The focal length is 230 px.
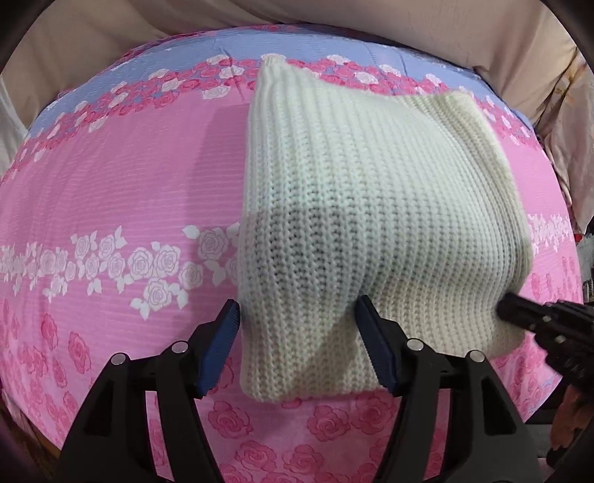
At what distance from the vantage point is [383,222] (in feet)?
0.390

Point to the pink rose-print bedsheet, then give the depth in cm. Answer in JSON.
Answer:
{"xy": [119, 193], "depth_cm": 19.0}

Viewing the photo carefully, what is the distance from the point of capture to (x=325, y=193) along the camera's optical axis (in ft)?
0.386

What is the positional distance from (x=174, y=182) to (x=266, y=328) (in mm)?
163

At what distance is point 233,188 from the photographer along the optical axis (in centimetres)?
19.2

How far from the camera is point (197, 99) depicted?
0.791 feet

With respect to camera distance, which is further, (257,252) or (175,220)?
(175,220)

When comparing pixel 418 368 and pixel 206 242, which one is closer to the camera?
pixel 418 368

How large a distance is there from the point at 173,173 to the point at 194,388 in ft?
0.655

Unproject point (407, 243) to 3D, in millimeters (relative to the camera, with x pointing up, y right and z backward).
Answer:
(-1, 65, -122)

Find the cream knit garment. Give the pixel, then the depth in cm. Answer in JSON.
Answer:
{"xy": [371, 208], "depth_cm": 11.9}

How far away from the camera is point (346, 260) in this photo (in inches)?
4.61

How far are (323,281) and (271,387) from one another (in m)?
0.069

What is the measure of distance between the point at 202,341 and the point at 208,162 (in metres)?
0.175

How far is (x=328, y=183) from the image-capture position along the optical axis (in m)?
0.120

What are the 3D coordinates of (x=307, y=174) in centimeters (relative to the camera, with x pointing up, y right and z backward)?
(3.7, 0.7, -12.1)

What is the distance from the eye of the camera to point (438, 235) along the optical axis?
0.122 metres

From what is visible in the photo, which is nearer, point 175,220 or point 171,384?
point 171,384

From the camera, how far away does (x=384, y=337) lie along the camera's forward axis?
8.2 cm
